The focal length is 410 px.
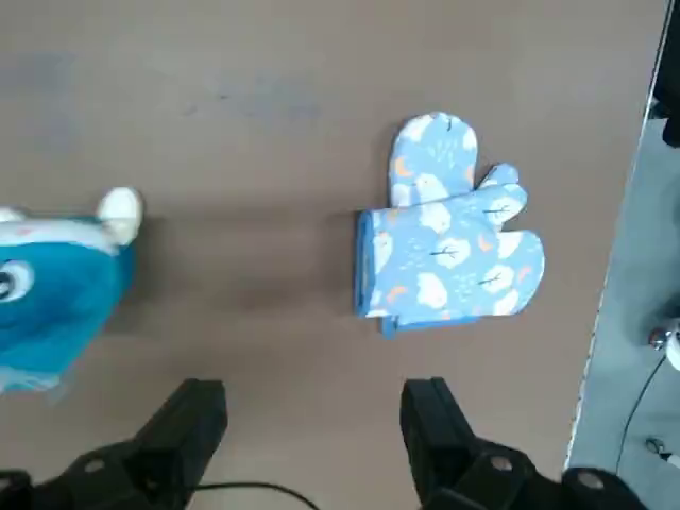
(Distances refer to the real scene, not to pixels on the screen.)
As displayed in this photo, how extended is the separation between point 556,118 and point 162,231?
1.618 ft

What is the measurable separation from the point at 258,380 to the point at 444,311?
248 mm

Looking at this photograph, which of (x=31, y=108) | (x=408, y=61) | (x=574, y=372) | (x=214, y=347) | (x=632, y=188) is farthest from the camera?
(x=632, y=188)

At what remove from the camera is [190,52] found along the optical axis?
15.39 inches

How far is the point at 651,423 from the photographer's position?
1.99 meters

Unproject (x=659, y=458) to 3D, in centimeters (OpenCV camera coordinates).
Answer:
(160.9, 101.4, 207.9)

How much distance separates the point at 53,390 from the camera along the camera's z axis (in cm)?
44.2

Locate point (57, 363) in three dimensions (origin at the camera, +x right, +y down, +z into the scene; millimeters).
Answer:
(-195, 71, 278)

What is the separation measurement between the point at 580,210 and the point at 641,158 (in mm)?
1268

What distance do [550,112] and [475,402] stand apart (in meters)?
0.42

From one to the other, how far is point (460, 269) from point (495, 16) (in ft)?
0.96

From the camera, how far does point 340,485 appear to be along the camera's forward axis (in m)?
0.59

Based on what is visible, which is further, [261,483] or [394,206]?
[261,483]

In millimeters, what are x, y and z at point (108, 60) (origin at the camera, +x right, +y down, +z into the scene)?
(-216, -184, 375)

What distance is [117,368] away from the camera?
0.45 m

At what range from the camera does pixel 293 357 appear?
0.51 metres

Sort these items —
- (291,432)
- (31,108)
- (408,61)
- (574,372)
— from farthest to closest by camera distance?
(574,372)
(291,432)
(408,61)
(31,108)

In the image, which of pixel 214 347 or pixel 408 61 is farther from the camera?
pixel 214 347

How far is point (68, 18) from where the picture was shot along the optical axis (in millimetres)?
359

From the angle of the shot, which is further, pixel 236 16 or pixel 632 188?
pixel 632 188

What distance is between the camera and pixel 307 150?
44.7 centimetres

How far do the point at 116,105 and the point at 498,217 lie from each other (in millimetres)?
428

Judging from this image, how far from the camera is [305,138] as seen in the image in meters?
0.44
